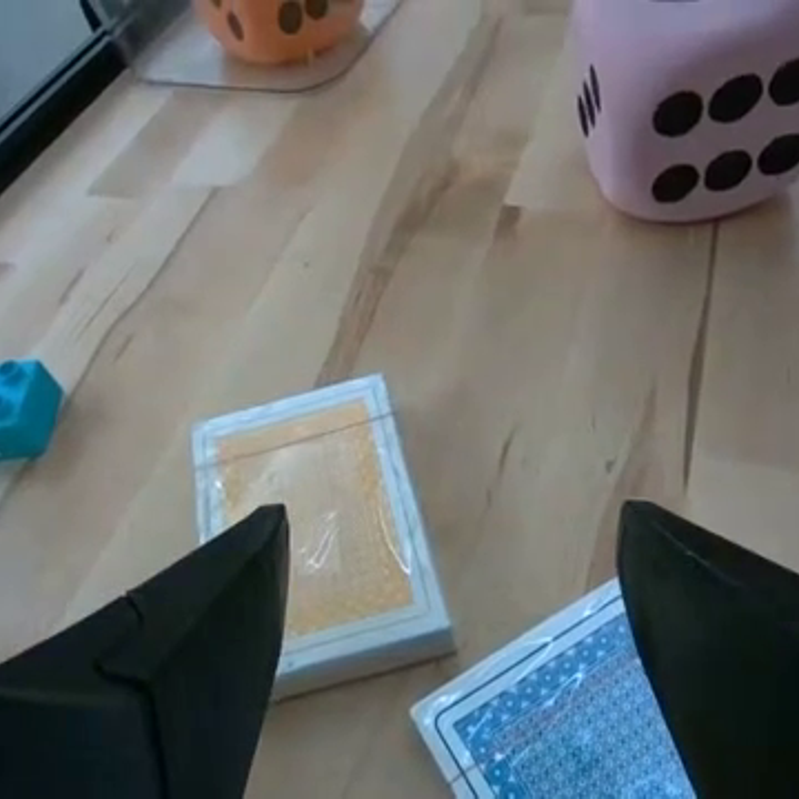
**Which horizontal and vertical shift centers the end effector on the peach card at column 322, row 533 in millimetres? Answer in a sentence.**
The offset is 30 mm left and 49 mm down.

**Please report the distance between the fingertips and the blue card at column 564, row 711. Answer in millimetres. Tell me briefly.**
Something like 83 mm.

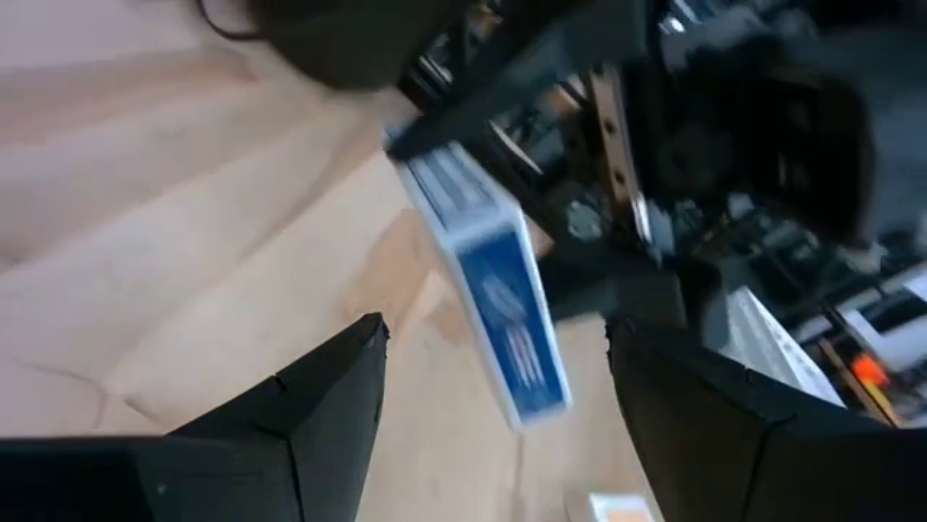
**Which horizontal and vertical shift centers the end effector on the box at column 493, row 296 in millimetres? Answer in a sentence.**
The offset is 3 mm left and 11 mm up.

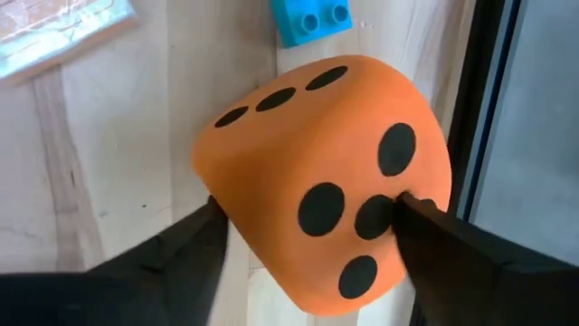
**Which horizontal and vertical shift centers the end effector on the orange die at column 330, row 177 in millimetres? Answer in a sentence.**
The offset is 2 mm right and 22 mm up.

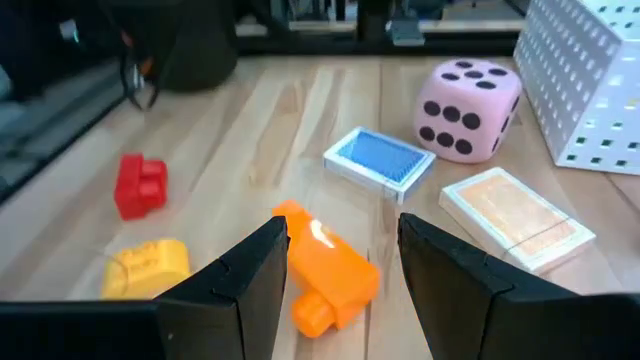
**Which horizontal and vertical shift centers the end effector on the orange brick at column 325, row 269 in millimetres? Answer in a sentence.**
The offset is 6 mm left and 76 mm down.

